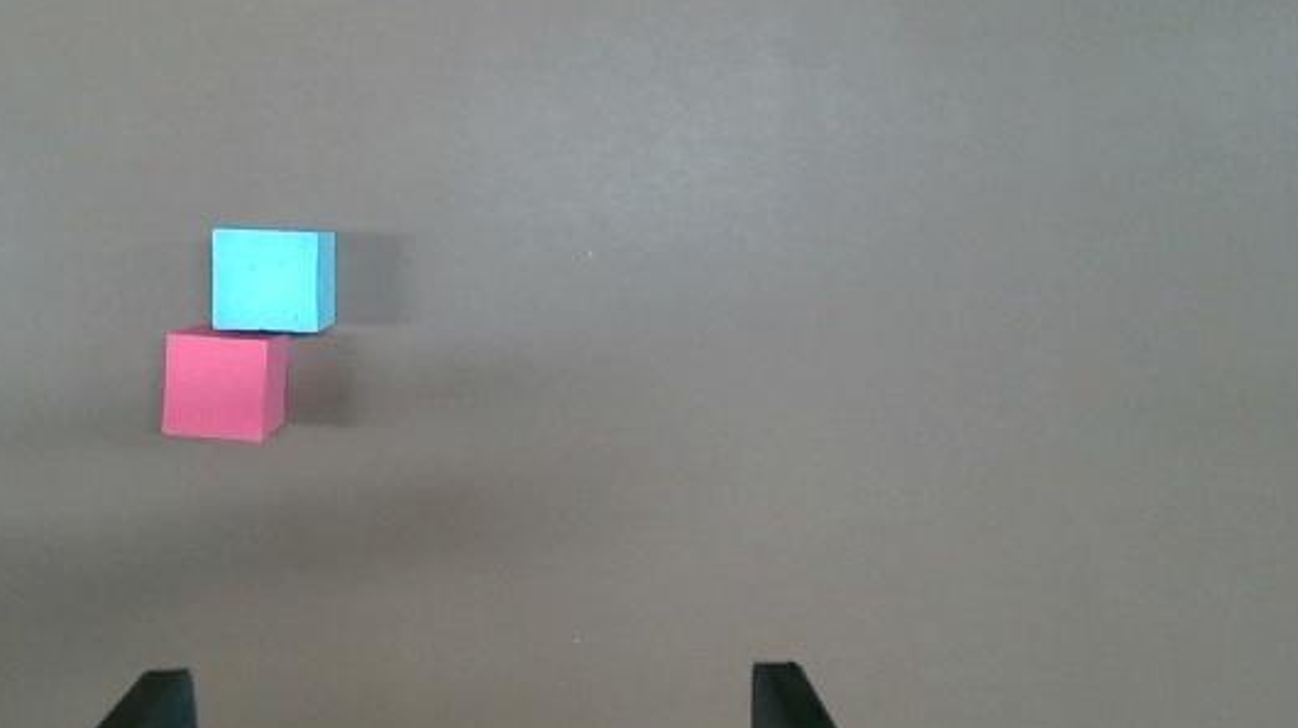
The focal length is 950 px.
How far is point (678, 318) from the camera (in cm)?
61.1
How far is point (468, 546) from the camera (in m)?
0.623
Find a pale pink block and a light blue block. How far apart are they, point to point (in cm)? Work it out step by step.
Pale pink block: pixel (226, 379), depth ≈ 55.1 cm
Light blue block: pixel (275, 279), depth ≈ 54.7 cm
Offset across the image ≈ 6.5 cm
Depth offset = 55.1 − 54.7 = 0.4 cm
Total distance = √(offset across the image² + depth offset²) = √(6.5² + 0.4²) = 6.5 cm
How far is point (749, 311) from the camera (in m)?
0.611
